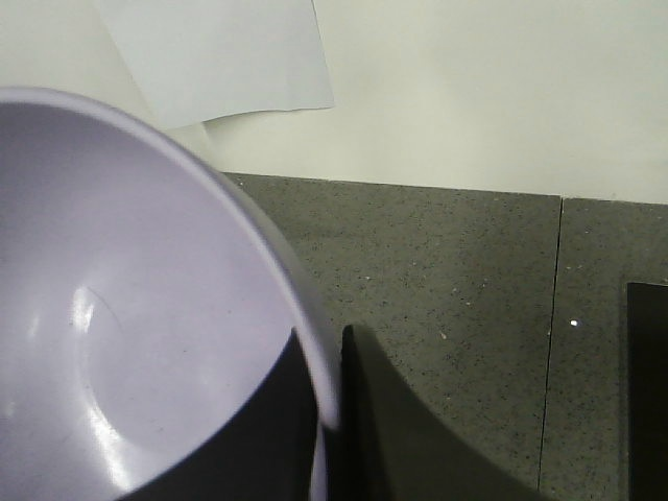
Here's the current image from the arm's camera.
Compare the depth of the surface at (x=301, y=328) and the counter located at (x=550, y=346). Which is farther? counter located at (x=550, y=346)
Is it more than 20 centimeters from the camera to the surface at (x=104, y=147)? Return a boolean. False
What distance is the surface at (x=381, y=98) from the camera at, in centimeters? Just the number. 54.8
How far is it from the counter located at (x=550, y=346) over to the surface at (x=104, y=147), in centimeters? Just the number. 41.9
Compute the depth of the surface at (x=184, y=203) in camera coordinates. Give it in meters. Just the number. 0.128
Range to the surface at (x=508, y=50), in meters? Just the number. 0.459
